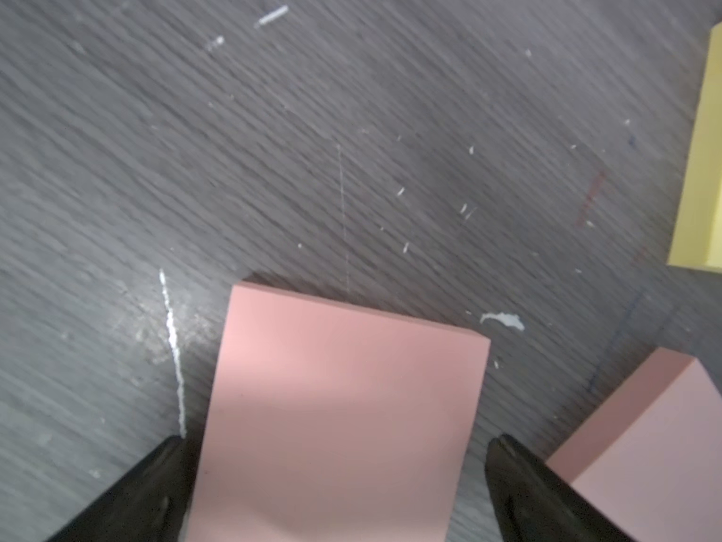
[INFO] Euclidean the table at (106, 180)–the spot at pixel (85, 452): 72 millimeters
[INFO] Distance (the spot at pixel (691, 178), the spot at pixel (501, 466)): 107 millimeters
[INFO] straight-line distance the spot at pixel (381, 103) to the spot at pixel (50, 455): 132 millimeters
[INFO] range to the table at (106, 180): 81 millimeters
